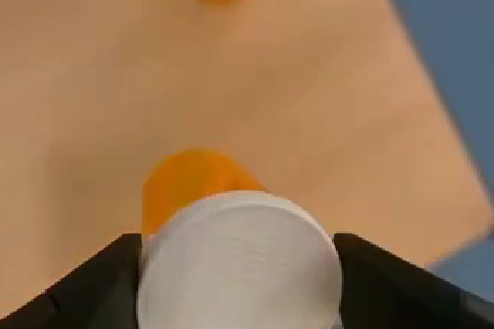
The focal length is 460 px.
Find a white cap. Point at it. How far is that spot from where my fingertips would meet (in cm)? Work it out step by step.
Where the fingertips would meet: at (252, 257), depth ~ 10.9 cm
White cap: at (239, 301), depth ~ 9.3 cm
Ahead = object depth - fingertip depth = 9.3 - 10.9 = -1.6 cm
Right of the fingertips ~ -0.4 cm
Down from the fingertips ~ 0.6 cm
Total distance = sqrt(ahead**2 + right**2 + down**2) = sqrt((-1.6)**2 + (-0.4)**2 + 0.6**2) = 1.8 cm
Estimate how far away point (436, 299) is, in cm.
7.3
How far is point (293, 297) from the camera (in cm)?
9.4
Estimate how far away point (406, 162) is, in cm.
20.4
